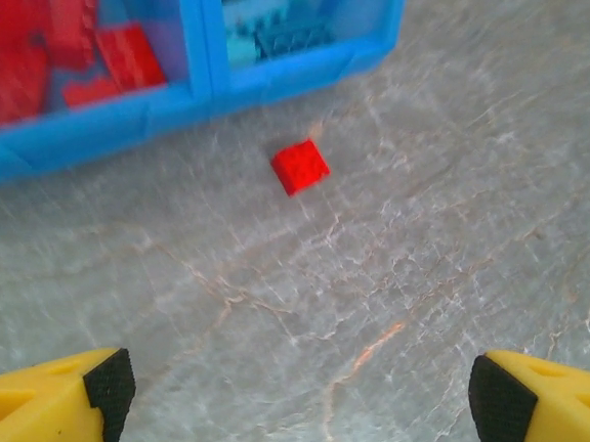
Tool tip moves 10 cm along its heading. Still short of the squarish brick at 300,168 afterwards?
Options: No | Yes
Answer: Yes
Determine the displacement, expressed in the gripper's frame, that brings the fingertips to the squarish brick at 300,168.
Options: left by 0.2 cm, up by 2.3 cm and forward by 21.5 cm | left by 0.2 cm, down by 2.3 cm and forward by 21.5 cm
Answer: left by 0.2 cm, down by 2.3 cm and forward by 21.5 cm
